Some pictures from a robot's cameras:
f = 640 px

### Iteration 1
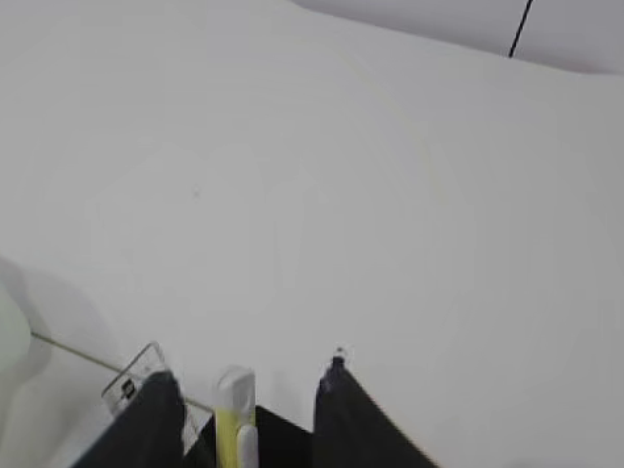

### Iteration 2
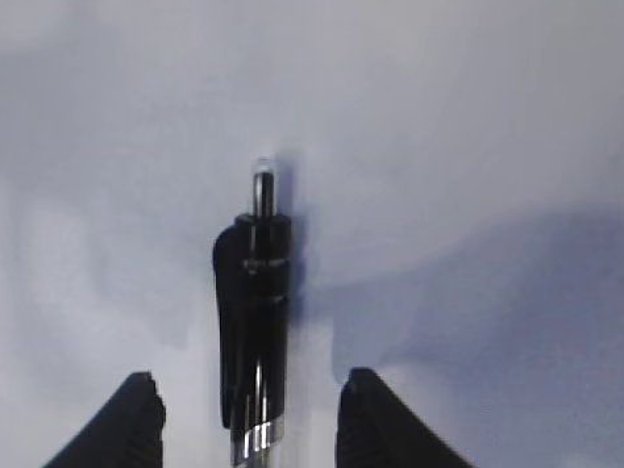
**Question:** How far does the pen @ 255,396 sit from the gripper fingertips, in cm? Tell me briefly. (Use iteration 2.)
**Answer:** The straight-line distance between the gripper tips and the pen @ 255,396 is 1.4cm.

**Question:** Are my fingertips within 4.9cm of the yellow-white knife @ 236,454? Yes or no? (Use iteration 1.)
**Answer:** no

